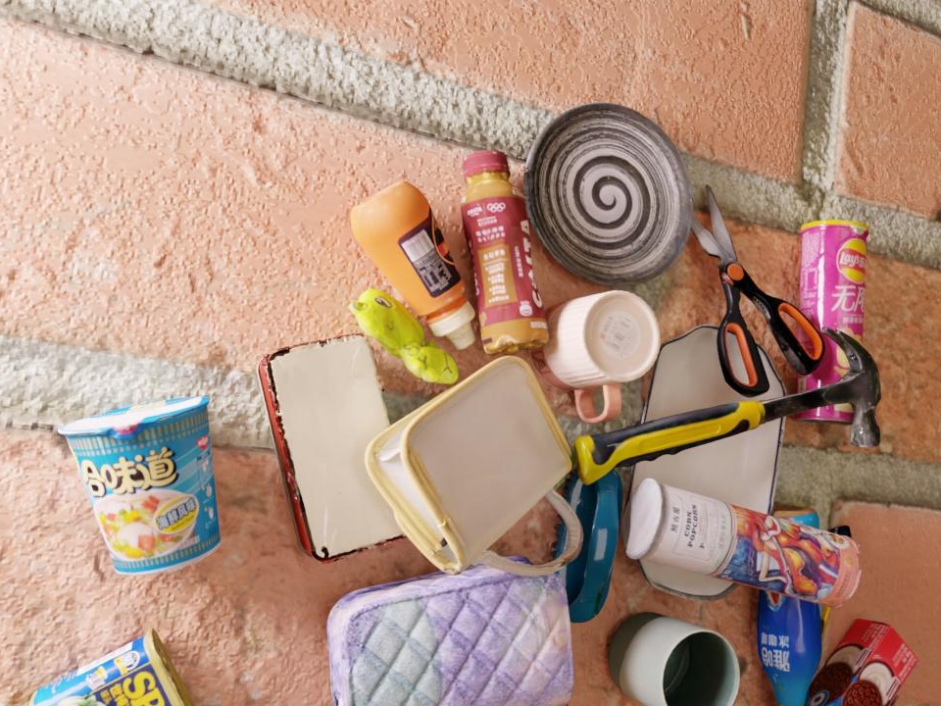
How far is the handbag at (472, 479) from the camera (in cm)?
72.4
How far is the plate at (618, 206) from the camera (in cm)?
86.2
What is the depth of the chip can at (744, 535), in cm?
81.5
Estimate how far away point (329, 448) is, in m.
0.67
